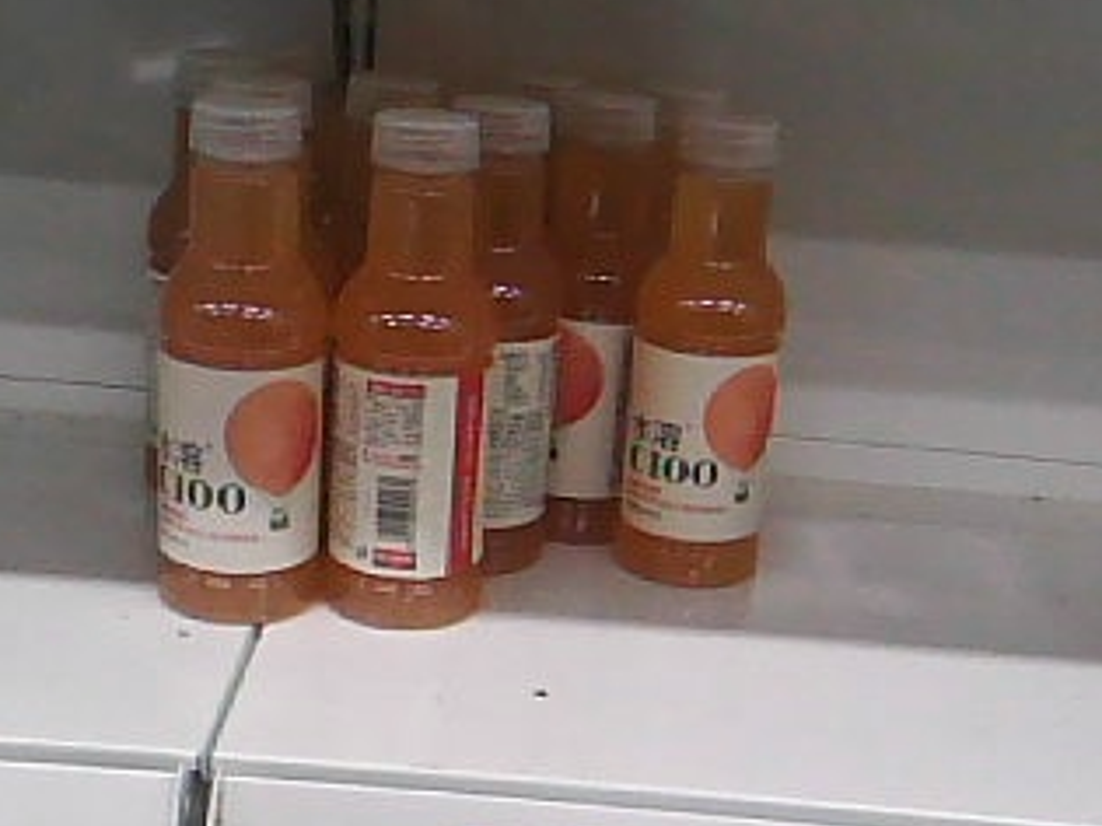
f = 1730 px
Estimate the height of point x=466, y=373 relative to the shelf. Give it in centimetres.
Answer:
10.6 cm
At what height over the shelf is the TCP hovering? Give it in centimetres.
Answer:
23.2 cm
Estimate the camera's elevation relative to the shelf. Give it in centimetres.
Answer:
30.6 cm
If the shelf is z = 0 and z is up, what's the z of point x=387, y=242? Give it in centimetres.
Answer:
15.0 cm
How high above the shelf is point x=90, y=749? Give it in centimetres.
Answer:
0.0 cm
